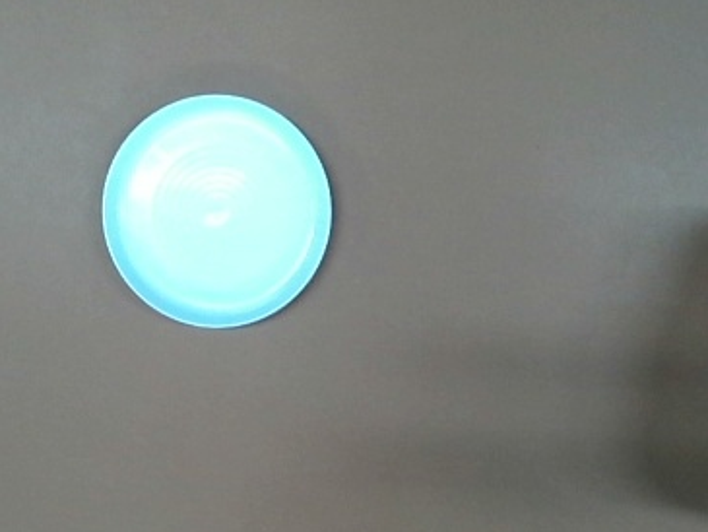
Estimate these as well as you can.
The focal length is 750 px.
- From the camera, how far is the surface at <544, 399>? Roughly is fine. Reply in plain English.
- The surface at <544, 399> sits about 64 centimetres away.
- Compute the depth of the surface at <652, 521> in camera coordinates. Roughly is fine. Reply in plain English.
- It's 65 centimetres away.
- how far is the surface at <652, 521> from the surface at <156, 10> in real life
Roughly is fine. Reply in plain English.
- Roughly 60 centimetres.
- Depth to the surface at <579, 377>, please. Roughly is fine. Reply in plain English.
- That's 64 centimetres.
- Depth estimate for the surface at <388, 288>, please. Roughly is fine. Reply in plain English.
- Approximately 63 centimetres.
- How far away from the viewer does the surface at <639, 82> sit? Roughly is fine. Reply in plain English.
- About 64 centimetres from the camera.
